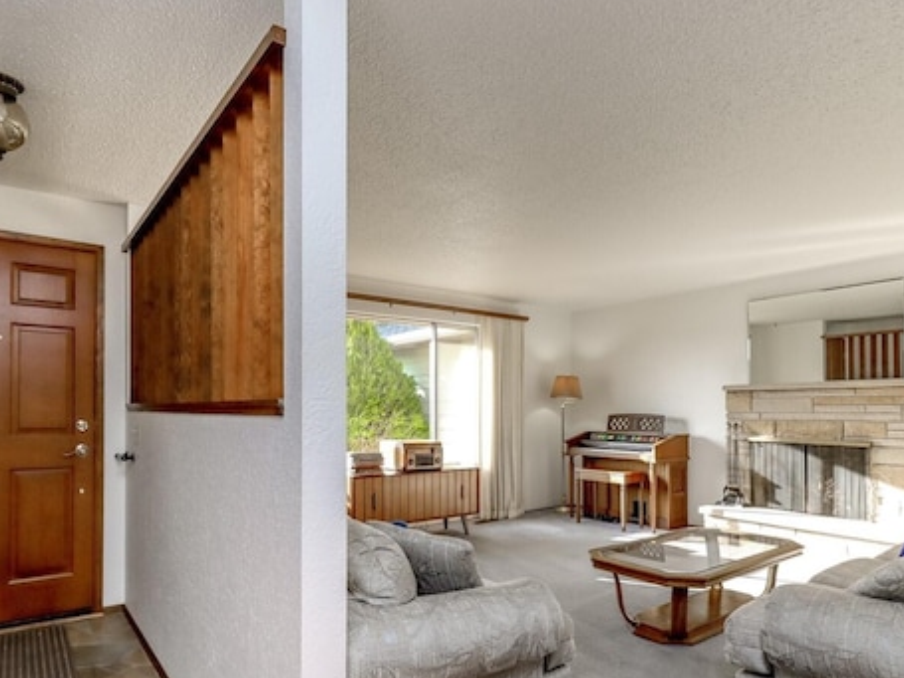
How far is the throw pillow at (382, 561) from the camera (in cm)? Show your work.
Endpoints: (375, 526), (375, 605)
Actual size: about 23.1 cm
Size in the image = 605 - 526 = 79 px
Focal length: about 600 px
Depth = focal length * actual size / size in the image = 600 * 23.1 / 79 = 175.4 cm
